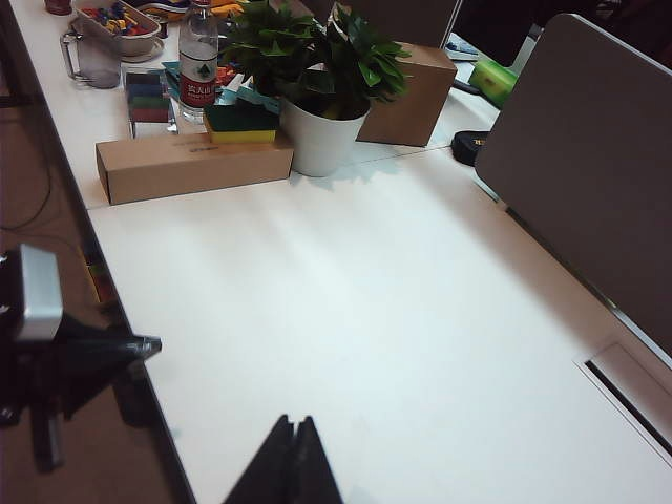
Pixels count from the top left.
Query: Please determine how far apart pixel [239, 217] and the potted plant at [316, 74] are. Tell me briefly.
Result: The distance is about 24.7 centimetres.
Query: Please determine how far apart pixel [580, 127] and pixel [457, 358] are. Tell me briefly.
Result: The distance is about 40.2 centimetres.
Query: Please determine how far apart pixel [244, 127] and pixel [122, 129] are. Tell me briefly.
Result: The distance is about 23.9 centimetres.
